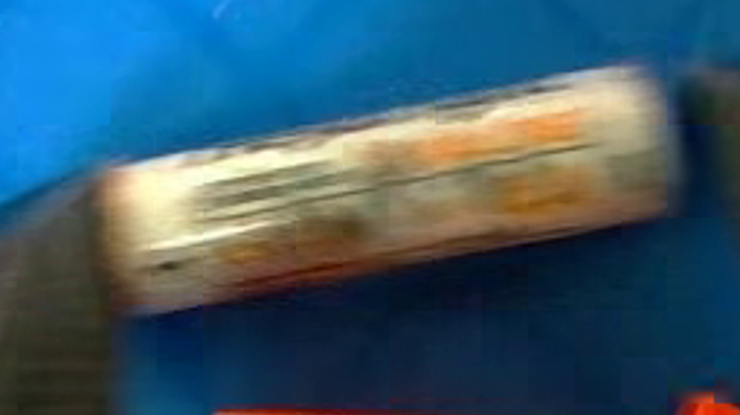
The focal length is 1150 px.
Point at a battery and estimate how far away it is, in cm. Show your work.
Position in the image: (387, 190)
Opposite edges: (374, 116), (405, 266)
Apparent span = √((405 − 374)² + (266 − 116)²) = 153 px
True span ≈ 1.4 cm
Distance from the camera = focal length × true span / apparent span = 1150 × 1.4 / 153 = 10.5 cm
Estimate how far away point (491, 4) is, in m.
0.118
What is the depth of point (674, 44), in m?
0.114
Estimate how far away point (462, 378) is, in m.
0.108
